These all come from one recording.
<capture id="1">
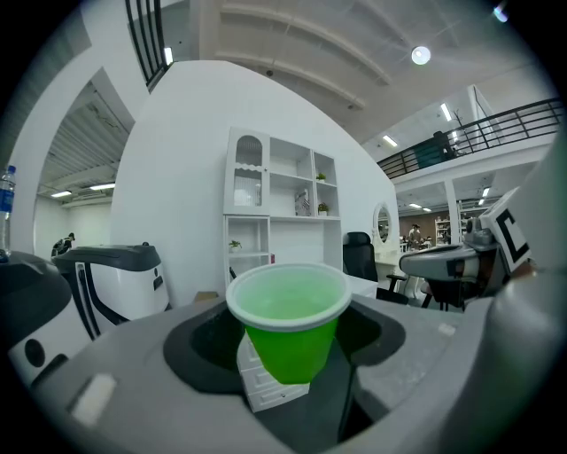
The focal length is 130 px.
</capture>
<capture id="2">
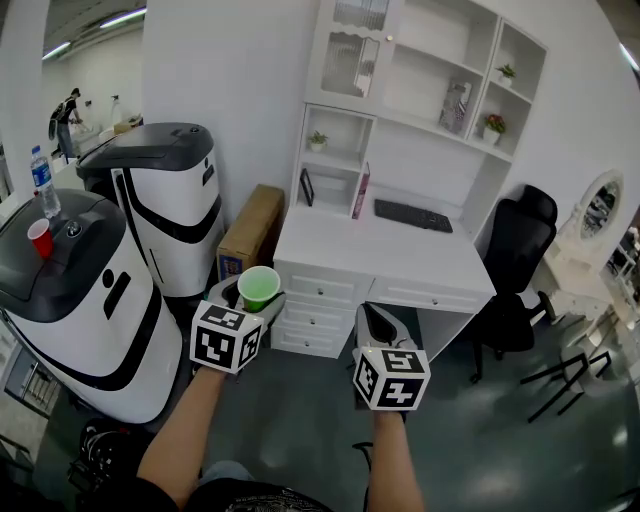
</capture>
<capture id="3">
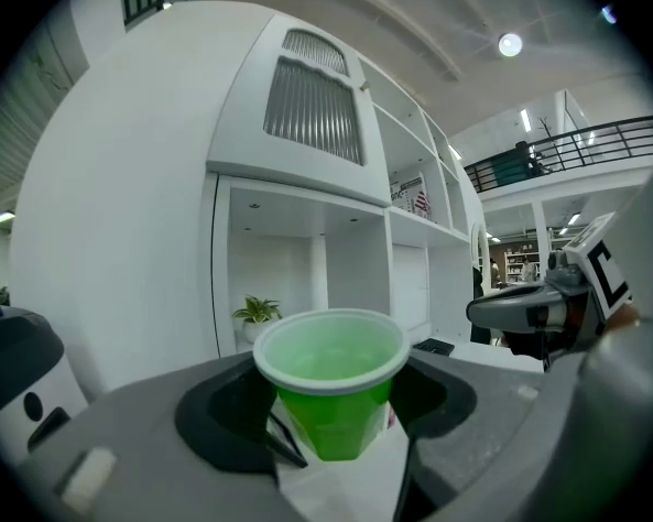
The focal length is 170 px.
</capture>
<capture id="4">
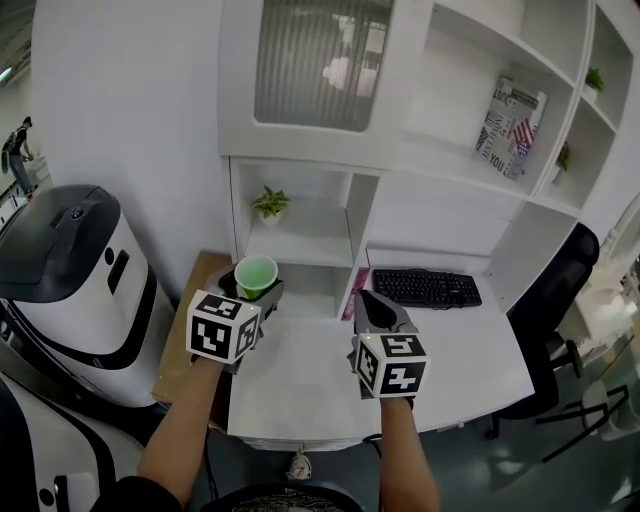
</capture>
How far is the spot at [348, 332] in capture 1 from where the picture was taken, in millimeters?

About 79 mm

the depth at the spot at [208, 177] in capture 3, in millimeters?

About 152 mm

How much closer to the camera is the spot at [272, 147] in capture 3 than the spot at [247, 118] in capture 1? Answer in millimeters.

948 mm

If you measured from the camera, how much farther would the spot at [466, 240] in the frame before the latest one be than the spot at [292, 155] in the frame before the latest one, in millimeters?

About 424 mm

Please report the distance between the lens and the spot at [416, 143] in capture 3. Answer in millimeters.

About 467 mm

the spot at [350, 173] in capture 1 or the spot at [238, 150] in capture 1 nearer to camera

The spot at [238, 150] in capture 1

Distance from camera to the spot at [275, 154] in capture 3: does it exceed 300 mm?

No

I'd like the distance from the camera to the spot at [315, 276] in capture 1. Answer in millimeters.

About 108 mm

